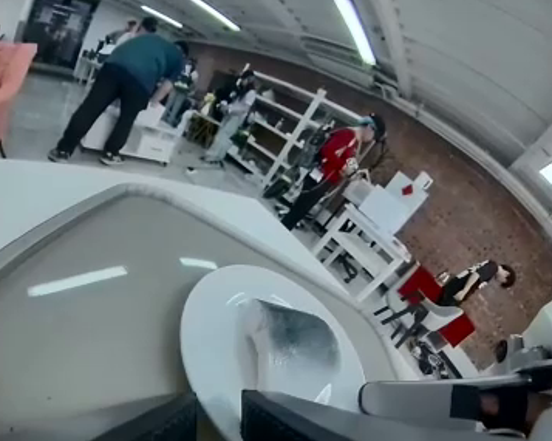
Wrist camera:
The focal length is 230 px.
Which is farther out, the spot at (17,178) or the spot at (158,181)?
The spot at (158,181).
Need to know if the spot at (110,304) is further from the camera than the spot at (206,209). (Y/N)
N.
Identify the one closer to the camera: the spot at (27,370) or the spot at (113,215).
The spot at (27,370).
From this vantage point, how far off is the spot at (88,273)?
Approximately 11.0 centimeters.
Measure how far the spot at (158,181) and the spot at (88,273) are from each other.
Approximately 19.3 centimeters.
